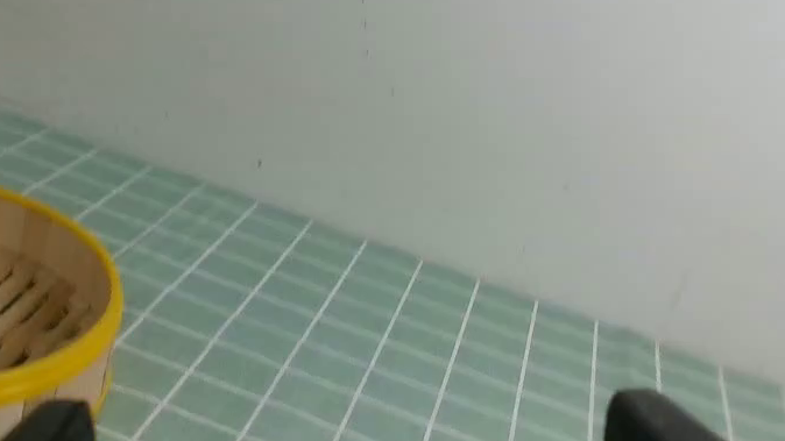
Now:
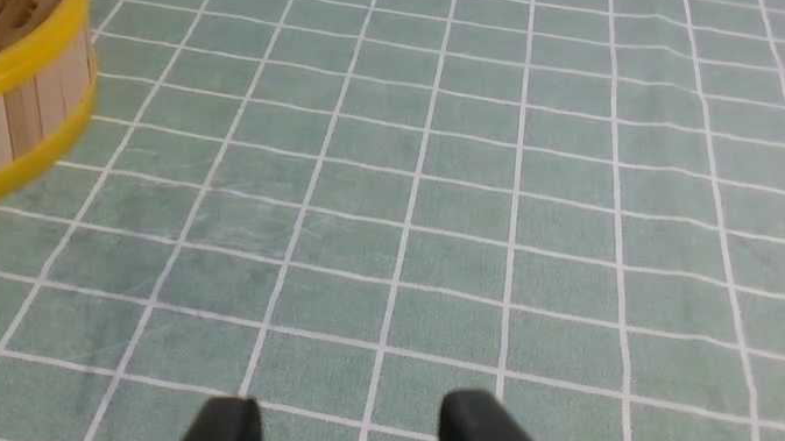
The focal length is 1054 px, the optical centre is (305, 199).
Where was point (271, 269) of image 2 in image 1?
out of view
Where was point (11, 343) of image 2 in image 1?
out of view
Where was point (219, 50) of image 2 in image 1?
[224, 381]
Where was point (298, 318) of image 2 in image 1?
out of view
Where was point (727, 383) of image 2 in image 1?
out of view
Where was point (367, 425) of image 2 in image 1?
out of view
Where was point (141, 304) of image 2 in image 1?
out of view
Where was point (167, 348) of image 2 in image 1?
out of view
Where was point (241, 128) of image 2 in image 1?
out of view
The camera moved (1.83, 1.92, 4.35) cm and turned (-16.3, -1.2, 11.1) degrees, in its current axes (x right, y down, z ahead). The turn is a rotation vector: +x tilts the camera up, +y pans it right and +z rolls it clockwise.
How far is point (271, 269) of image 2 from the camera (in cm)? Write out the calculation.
Match in image 1: out of view, so can't triangulate
Depth by eye ≈ 45.9 cm
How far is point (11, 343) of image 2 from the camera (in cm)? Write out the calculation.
Match in image 1: out of view, so can't triangulate
Depth by eye ≈ 41.6 cm
